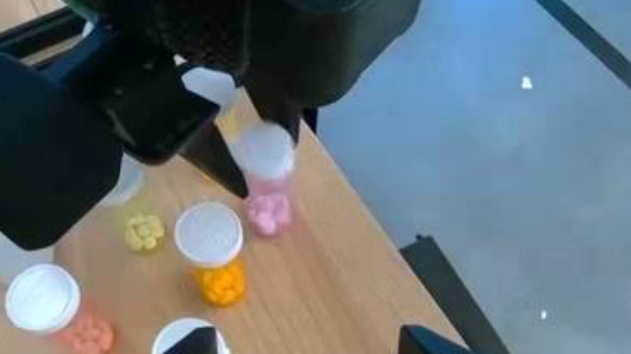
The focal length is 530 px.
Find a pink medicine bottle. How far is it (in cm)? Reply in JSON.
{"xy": [48, 310], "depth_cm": 19.7}
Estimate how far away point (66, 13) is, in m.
0.53
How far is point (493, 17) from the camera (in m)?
1.70
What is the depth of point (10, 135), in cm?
16.1
